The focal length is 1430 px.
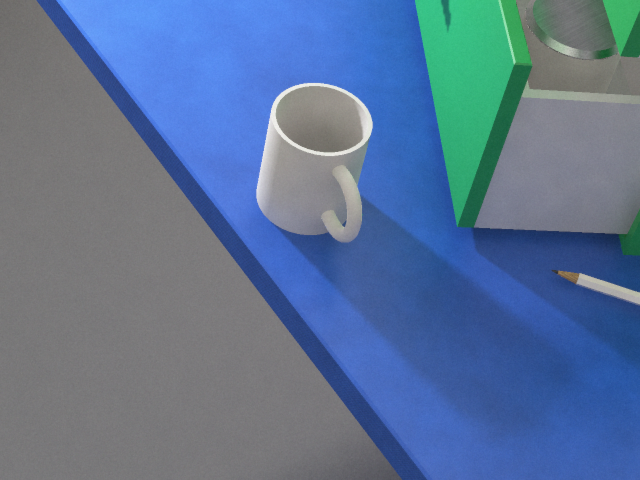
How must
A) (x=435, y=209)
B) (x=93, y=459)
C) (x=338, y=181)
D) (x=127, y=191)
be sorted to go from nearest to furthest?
(x=338, y=181)
(x=435, y=209)
(x=93, y=459)
(x=127, y=191)

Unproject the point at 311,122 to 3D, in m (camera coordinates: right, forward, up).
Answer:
(-0.006, 1.000, 0.082)

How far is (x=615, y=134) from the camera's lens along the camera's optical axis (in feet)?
3.114

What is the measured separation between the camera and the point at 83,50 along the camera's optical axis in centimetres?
110.0

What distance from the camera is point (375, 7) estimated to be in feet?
3.815

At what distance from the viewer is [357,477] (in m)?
1.700

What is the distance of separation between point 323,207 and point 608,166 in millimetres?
195

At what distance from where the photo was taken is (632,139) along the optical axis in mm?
954

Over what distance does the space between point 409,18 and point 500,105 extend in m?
0.264

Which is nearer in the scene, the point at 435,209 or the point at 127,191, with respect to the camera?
the point at 435,209

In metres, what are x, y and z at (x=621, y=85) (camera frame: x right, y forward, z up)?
(0.238, 1.132, 0.122)

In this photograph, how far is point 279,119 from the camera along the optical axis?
979 mm

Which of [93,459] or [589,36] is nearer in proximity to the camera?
[589,36]

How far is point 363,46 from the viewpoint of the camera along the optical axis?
112.9 cm

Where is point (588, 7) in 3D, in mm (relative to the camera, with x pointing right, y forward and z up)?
(189, 1011, 164)

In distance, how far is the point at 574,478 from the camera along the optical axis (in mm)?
896

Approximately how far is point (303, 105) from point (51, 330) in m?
0.869

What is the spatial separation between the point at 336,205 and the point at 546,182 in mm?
145

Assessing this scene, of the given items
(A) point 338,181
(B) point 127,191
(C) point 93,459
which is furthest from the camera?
(B) point 127,191

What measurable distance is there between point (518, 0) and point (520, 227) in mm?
252

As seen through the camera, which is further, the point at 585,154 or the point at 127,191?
the point at 127,191

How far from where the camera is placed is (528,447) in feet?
2.971

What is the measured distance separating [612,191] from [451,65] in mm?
149
